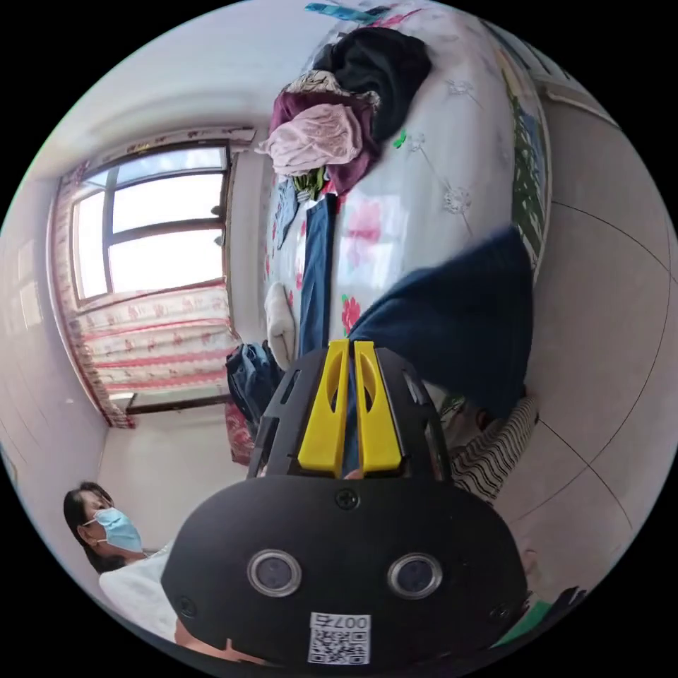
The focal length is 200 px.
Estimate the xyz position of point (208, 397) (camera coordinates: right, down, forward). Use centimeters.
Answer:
(-159.3, 63.0, 204.2)

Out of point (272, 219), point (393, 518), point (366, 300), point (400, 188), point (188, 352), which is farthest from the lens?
point (188, 352)

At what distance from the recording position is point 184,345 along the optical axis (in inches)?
71.98

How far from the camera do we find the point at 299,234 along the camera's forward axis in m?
0.730

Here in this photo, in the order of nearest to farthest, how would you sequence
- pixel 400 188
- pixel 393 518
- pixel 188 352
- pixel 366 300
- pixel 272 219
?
1. pixel 393 518
2. pixel 400 188
3. pixel 366 300
4. pixel 272 219
5. pixel 188 352

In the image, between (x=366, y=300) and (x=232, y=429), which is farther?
(x=232, y=429)

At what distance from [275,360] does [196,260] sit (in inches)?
70.18

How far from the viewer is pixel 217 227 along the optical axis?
1697 mm

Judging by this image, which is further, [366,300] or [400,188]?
[366,300]

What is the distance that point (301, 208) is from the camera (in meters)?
0.678

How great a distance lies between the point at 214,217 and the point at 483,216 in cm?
248.0

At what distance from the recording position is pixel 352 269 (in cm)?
40.7

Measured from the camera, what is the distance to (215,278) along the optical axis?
1.842 meters

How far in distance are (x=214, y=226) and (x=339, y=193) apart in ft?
6.916

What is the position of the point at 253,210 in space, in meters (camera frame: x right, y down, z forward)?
(-0.859, -1.330, 1.591)

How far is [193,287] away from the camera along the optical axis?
5.681 ft

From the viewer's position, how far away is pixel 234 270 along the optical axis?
71.10 inches

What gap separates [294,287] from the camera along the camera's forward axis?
853mm

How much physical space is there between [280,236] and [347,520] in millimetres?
1231

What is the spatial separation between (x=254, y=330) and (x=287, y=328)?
61.78 inches

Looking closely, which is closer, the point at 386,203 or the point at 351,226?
the point at 386,203

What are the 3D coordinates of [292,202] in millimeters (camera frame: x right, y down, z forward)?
(-208, -611, 706)

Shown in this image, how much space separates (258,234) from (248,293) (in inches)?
24.94
